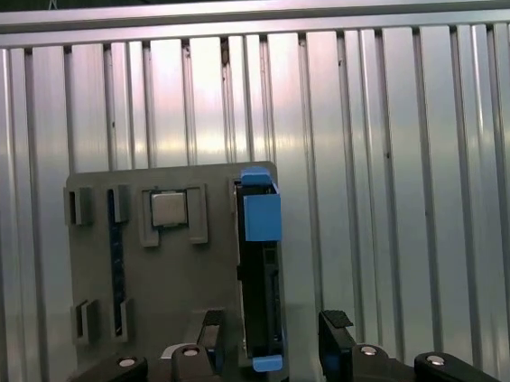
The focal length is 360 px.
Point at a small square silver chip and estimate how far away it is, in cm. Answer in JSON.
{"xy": [168, 205], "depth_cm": 34.3}
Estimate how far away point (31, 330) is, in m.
0.354
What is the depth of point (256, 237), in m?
0.202
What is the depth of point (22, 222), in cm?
35.7
